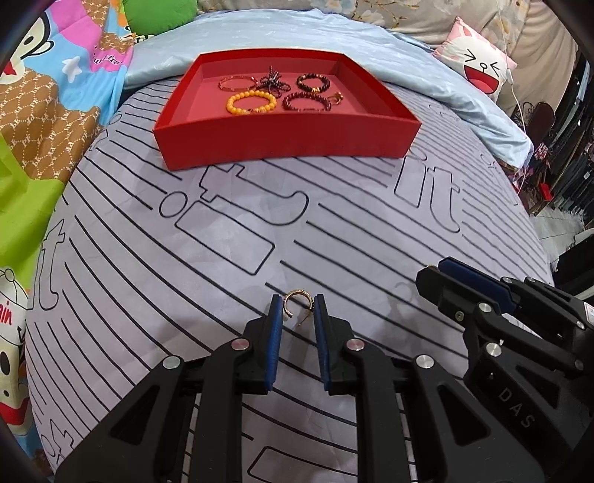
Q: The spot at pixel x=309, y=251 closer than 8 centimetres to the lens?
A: No
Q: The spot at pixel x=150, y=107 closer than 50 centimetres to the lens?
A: Yes
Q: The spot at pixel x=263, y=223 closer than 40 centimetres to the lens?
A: Yes
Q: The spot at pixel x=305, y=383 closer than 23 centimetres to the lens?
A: Yes
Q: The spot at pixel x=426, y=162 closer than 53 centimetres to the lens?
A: Yes
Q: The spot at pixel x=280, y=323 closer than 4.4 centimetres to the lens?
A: No
